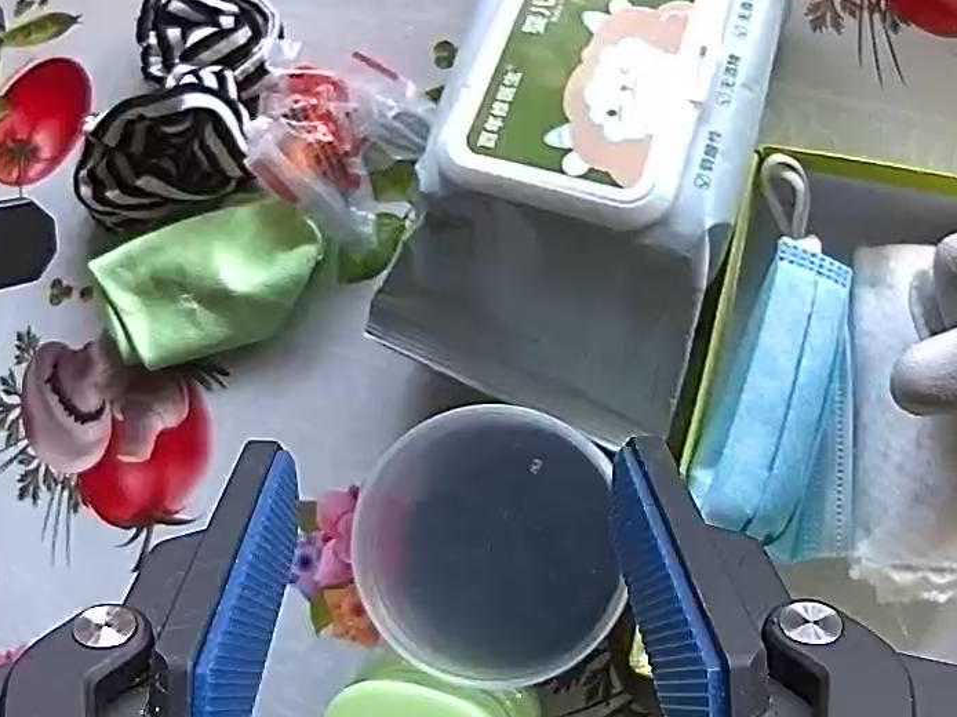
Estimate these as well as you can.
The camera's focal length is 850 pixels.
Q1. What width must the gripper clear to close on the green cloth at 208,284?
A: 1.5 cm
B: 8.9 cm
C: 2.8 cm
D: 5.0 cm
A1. D

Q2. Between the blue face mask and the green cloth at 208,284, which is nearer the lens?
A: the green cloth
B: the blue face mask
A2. B

